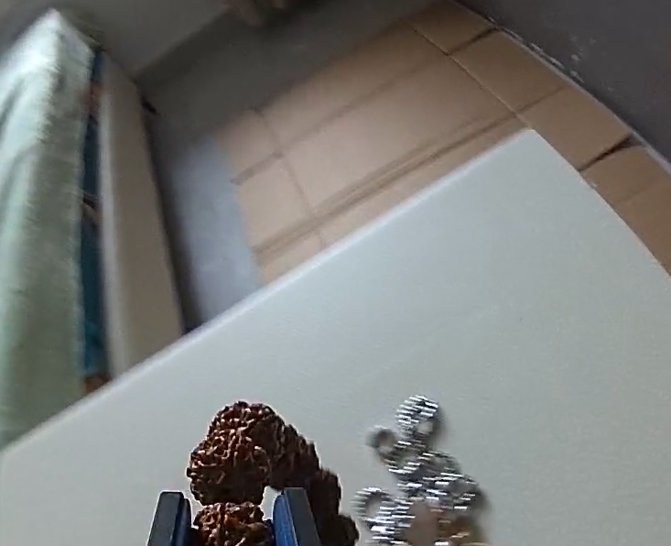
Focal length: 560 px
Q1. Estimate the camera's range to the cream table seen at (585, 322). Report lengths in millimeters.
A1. 231

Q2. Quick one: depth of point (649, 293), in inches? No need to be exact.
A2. 9

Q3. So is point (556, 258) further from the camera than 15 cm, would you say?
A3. Yes.

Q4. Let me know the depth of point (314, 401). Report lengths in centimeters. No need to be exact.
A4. 27

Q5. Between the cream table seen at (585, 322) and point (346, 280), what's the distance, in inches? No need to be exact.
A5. 5

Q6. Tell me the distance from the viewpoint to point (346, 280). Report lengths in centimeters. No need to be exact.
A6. 31

